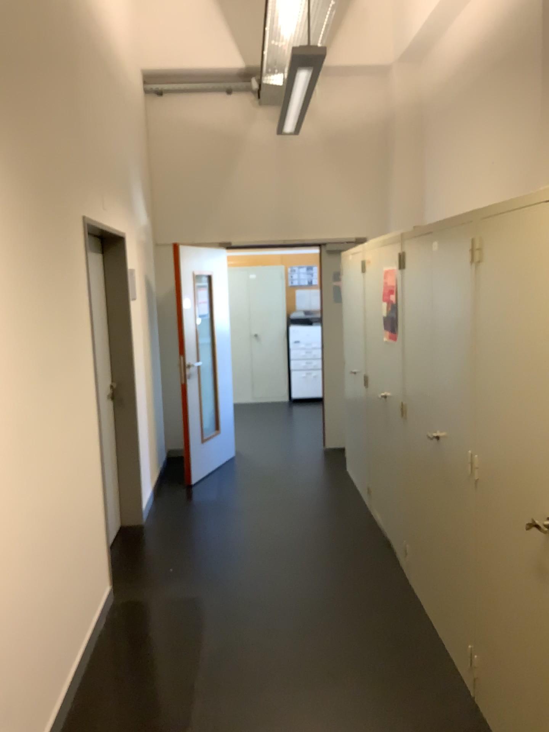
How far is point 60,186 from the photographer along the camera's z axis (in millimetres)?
2627

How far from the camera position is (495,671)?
84.8 inches

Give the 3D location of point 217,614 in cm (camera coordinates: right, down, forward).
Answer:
(-28, 130, 309)

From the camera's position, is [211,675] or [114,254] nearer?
[211,675]

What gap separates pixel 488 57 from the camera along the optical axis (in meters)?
3.86

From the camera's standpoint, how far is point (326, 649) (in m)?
2.77

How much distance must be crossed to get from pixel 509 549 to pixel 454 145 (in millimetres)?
3489

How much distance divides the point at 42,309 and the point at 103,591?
159 centimetres

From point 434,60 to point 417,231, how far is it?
2.82 m

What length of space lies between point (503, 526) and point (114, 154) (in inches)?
125

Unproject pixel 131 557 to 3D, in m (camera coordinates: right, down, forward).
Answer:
(-0.87, 1.23, 3.78)

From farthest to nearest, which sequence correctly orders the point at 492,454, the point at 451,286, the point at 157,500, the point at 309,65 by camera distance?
the point at 157,500 > the point at 309,65 > the point at 451,286 > the point at 492,454

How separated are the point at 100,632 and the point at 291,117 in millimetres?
3174

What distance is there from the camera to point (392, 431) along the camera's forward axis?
3.63 m

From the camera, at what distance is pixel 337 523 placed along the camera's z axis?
13.9ft

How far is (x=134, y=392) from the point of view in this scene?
4.55m

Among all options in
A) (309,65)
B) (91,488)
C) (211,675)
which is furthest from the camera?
(309,65)

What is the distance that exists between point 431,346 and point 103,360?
81.8 inches

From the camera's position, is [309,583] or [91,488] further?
[309,583]

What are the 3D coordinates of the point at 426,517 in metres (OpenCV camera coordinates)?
(0.74, 0.77, 2.96)

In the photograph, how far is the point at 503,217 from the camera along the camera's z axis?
1.93 m

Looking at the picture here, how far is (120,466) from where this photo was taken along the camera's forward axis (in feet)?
13.7

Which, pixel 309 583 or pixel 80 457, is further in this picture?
pixel 309 583
